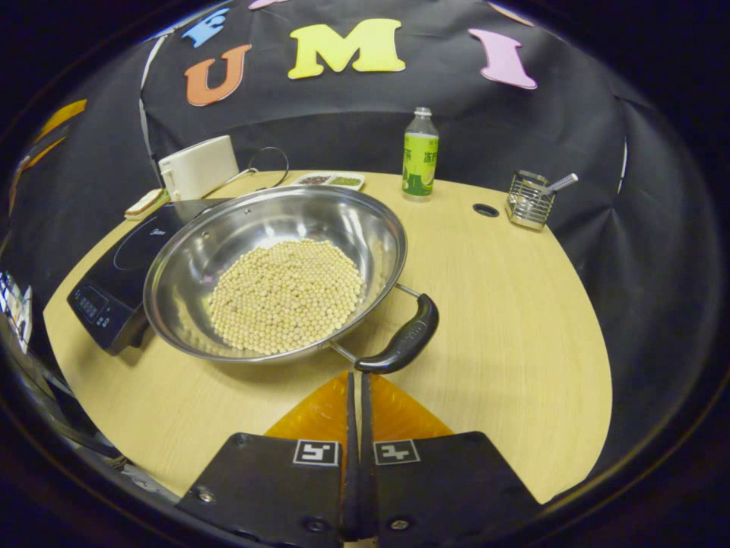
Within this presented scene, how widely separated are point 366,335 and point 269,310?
0.340 feet

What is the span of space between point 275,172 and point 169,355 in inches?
25.32

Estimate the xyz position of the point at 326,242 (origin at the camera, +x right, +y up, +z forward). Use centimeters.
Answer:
(-4.9, 4.7, 31.1)

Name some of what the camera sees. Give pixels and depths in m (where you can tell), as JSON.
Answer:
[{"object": "table", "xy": [512, 304], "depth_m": 0.253}, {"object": "divided dish", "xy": [329, 180]}, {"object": "toaster", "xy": [198, 167], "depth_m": 0.455}, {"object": "pot", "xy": [276, 270], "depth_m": 0.282}, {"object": "induction cooktop", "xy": [112, 285]}, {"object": "bottle", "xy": [420, 156], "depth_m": 0.388}]

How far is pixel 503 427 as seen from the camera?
0.144 metres

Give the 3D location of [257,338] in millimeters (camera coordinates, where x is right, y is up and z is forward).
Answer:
(-104, -70, 213)

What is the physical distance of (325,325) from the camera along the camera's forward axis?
22.6 centimetres

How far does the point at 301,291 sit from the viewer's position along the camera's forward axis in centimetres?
25.8

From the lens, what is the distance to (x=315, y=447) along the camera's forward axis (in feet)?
0.204

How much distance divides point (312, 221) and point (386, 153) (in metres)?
0.480

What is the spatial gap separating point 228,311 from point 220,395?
10.5 centimetres

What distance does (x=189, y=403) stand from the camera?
155 mm

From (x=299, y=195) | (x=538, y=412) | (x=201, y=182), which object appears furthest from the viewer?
(x=201, y=182)

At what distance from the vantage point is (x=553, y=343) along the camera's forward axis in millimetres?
204

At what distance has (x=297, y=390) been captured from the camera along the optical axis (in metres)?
0.181

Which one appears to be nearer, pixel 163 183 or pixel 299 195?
pixel 299 195

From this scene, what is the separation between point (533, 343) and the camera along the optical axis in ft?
0.682

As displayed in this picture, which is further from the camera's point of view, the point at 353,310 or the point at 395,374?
the point at 353,310
